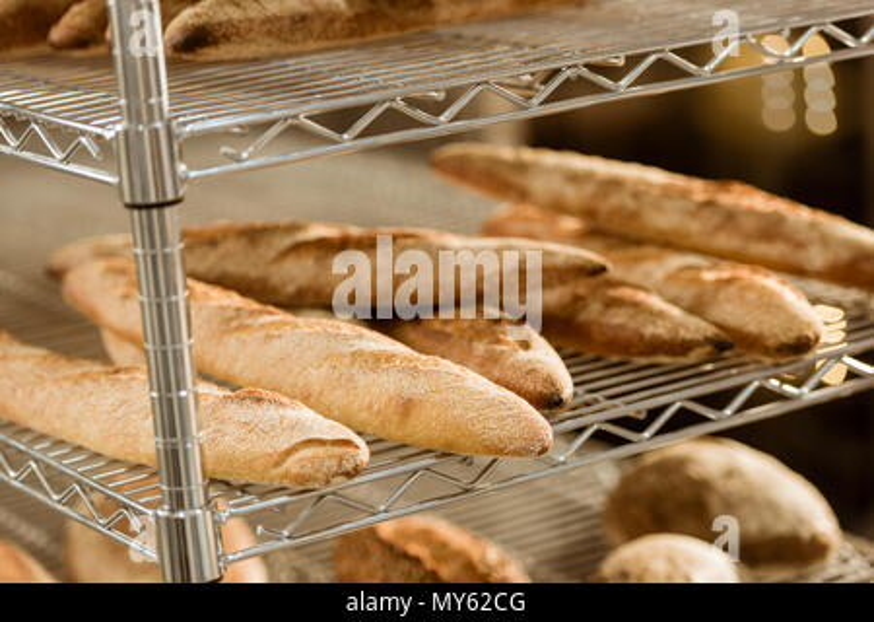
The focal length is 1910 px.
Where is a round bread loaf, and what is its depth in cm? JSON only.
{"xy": [725, 494], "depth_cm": 178.8}
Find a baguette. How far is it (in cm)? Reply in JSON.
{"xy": [317, 249], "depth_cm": 158.9}
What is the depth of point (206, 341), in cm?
145.8
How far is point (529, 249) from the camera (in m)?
1.581
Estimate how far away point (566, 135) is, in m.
2.388
